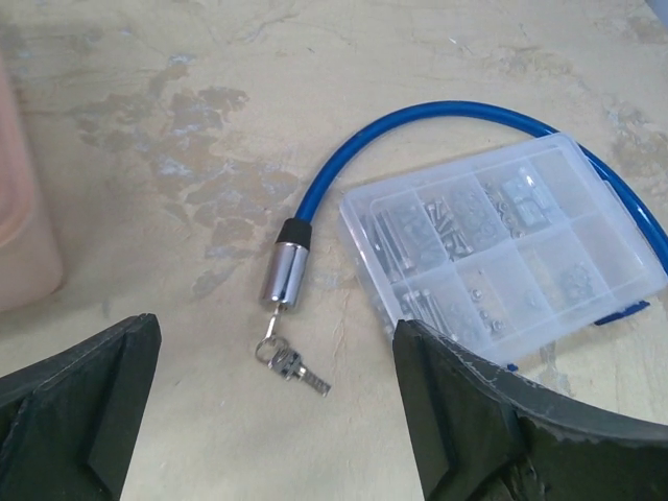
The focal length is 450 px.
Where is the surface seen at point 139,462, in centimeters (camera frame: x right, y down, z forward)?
(-10.7, 11.6, 23.5)

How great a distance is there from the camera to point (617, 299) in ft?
1.017

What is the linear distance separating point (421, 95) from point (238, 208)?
19.9 centimetres

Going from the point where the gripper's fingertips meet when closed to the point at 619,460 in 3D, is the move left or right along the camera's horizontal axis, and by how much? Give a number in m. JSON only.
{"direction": "right", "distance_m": 0.050}

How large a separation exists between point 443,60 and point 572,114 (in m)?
0.134

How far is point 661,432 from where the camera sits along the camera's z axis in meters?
0.064

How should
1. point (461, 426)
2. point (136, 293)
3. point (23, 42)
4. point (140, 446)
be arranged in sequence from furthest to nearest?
1. point (23, 42)
2. point (136, 293)
3. point (140, 446)
4. point (461, 426)

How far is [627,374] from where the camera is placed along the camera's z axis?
34.0 centimetres

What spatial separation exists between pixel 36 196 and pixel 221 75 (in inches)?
8.57

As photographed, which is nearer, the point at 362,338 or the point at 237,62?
the point at 362,338

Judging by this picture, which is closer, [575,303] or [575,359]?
[575,303]

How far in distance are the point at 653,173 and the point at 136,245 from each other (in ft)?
1.492

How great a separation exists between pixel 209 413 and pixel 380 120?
0.834ft

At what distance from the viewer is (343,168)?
0.348 metres

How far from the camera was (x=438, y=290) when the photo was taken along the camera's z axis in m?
0.281

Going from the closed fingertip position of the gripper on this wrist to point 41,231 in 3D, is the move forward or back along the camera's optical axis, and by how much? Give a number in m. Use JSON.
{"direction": "forward", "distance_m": 0.049}

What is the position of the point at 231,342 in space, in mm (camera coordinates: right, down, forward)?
(-64, 57, 274)

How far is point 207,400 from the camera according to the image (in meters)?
0.257

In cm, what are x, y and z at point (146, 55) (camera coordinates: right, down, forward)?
(-14.8, -15.4, 34.3)

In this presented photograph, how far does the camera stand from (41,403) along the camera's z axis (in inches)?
2.99

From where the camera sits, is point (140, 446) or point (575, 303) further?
point (575, 303)

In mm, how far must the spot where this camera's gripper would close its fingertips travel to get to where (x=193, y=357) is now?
140

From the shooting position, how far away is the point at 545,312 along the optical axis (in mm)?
293

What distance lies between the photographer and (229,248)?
0.297m

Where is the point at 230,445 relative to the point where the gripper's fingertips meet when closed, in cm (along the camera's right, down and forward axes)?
(-4.0, 8.6, 10.4)

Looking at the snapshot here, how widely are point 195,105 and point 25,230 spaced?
0.196 m

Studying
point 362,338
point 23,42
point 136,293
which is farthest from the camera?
point 23,42
